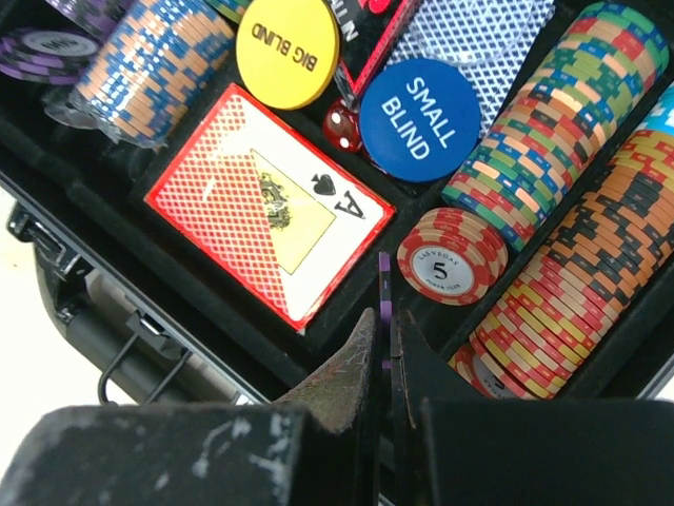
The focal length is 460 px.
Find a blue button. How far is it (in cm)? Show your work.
Position in the image: (420, 111)
Edges: (420, 58), (420, 181)
Span in the image = 181 - 58 = 123 px
Actual span ≈ 4.8 cm
Depth = focal length * actual span / span in the image = 460 * 4.8 / 123 = 18.0 cm
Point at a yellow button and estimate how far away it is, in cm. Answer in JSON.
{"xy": [286, 39], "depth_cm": 18.2}
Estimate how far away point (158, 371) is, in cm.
20.6
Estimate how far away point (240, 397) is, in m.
0.211
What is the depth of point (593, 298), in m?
0.162
